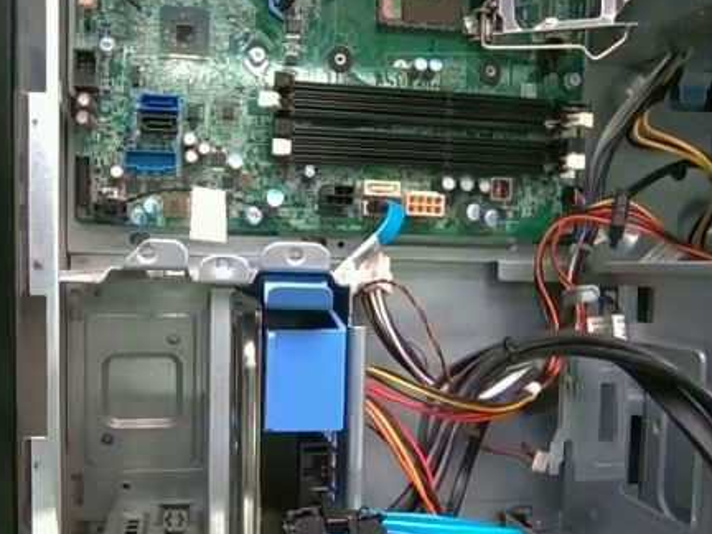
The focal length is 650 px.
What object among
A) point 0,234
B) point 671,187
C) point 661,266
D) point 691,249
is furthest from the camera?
point 671,187

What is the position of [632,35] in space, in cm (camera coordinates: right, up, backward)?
(13.1, 11.0, -32.9)

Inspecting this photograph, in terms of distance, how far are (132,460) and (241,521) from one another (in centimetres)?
15.5

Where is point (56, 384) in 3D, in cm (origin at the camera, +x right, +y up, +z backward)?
(-6.8, -2.7, -14.2)

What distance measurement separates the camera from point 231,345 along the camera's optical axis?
0.168 meters

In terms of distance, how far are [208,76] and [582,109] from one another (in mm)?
179

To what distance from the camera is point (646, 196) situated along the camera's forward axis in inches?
14.61

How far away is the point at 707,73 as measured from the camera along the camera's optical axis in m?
0.378

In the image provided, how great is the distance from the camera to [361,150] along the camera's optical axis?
313 millimetres

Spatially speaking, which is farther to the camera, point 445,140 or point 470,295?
point 470,295

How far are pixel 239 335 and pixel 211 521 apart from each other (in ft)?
0.163

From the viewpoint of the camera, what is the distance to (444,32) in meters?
0.328

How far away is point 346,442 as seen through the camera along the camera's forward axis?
0.590 feet

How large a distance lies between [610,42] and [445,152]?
95mm

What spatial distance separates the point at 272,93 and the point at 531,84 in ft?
0.445

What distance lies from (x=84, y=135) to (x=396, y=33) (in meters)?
0.155

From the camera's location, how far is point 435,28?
326 millimetres

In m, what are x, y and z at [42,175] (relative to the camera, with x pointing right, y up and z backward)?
(-0.070, 0.021, -0.141)

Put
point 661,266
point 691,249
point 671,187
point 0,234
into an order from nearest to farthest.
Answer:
1. point 0,234
2. point 661,266
3. point 691,249
4. point 671,187

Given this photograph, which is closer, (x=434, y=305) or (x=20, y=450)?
(x=20, y=450)

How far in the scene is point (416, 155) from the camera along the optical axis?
31.9 centimetres

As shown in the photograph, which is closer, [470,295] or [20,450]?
[20,450]

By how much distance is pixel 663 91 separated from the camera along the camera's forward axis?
33.9 cm
